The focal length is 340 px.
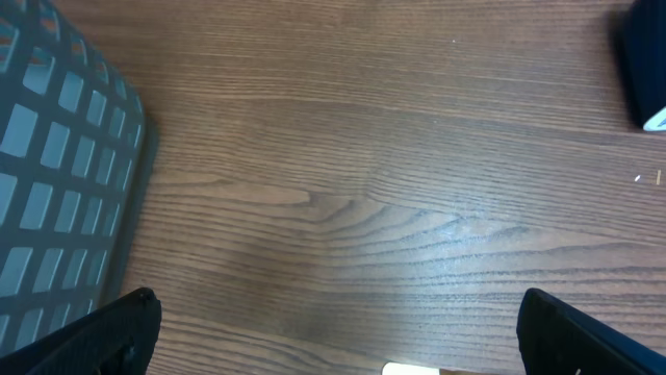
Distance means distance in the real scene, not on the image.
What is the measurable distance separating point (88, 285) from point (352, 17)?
1.085 ft

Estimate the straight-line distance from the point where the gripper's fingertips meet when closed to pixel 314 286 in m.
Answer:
0.20

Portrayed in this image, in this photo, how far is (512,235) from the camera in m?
0.28

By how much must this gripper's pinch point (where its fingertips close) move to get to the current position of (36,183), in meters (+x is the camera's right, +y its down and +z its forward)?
(-0.167, -0.036, 0.093)

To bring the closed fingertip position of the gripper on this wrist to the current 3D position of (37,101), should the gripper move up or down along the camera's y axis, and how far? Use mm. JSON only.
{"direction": "up", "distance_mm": 82}

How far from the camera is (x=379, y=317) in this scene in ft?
0.91

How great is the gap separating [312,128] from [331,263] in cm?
12.5

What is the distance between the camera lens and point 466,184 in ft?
0.97

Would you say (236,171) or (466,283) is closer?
(466,283)

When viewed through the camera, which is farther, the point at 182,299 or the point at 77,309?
the point at 182,299

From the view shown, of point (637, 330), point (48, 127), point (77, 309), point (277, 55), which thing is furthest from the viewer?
point (277, 55)

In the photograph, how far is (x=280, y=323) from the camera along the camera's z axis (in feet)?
0.92

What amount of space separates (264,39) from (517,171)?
10.85 inches

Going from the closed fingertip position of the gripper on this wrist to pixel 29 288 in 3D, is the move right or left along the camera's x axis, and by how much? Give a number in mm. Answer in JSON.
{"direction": "left", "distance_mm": 174}

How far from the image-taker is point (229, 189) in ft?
1.02

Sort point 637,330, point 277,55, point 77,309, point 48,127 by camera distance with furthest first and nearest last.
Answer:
point 277,55 → point 637,330 → point 77,309 → point 48,127

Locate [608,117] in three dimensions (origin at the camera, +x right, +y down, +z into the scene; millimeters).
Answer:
(245, -64, 299)

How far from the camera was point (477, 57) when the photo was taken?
12.70 inches

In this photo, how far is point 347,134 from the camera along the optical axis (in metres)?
0.32

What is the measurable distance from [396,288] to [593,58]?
281 millimetres

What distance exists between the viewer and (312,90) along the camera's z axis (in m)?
0.33

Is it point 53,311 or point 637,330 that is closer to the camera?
point 53,311

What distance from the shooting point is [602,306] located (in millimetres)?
265

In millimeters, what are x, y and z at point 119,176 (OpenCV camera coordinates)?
(-168, -9, 263)

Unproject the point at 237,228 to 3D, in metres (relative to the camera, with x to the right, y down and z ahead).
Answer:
(-0.086, 0.036, 0.303)

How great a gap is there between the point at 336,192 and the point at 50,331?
0.22 metres

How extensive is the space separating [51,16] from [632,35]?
1.428 feet
